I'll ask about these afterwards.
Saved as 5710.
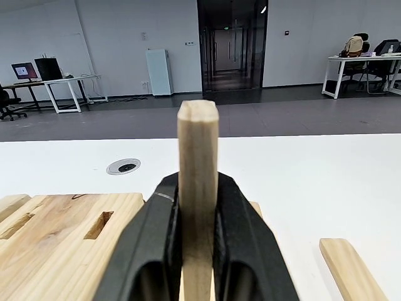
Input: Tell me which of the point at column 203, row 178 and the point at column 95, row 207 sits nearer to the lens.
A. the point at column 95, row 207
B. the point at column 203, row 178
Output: B
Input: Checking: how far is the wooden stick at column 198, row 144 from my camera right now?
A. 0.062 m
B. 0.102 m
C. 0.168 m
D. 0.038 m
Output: A
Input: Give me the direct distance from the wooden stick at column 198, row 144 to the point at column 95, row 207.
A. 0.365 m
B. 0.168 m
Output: B
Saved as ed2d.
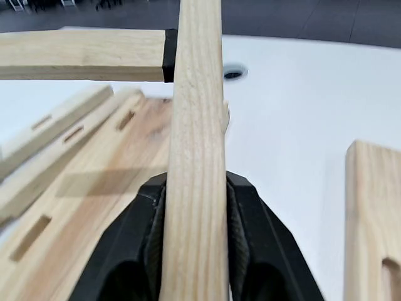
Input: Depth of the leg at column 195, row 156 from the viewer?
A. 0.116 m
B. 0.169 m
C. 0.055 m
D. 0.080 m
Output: D
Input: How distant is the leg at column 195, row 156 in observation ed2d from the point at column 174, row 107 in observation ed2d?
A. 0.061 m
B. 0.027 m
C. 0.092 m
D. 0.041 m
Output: B
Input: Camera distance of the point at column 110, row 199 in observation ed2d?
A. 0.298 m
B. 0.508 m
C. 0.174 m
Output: C
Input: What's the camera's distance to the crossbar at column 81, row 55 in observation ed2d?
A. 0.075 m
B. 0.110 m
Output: B
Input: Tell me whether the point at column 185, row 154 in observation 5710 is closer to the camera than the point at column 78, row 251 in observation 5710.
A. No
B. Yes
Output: B
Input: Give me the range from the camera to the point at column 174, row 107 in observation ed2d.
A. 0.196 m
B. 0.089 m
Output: B
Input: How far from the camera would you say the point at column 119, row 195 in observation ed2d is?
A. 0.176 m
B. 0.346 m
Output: A
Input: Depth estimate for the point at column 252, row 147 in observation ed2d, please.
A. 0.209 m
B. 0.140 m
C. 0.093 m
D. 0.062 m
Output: A
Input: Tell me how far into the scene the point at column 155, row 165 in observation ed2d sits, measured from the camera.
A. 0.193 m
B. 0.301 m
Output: A
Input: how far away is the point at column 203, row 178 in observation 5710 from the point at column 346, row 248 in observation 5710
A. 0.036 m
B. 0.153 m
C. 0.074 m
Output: B
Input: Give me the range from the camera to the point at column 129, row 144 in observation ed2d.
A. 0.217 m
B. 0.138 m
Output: A
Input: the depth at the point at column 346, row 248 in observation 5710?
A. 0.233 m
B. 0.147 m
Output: B
